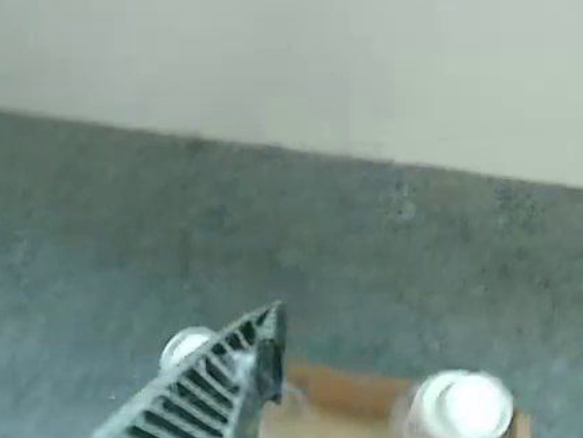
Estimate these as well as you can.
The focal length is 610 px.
Question: depth from camera for the point at column 397, row 255
Answer: That's 0.354 meters.

Question: Straight-line distance, the point at column 361, row 334 to the point at column 173, row 255?
Answer: Approximately 0.127 meters.

Question: Is the point at column 361, row 334 nearer to the camera than the point at column 306, row 193, or the other way round?
Answer: The point at column 361, row 334 sits closer.

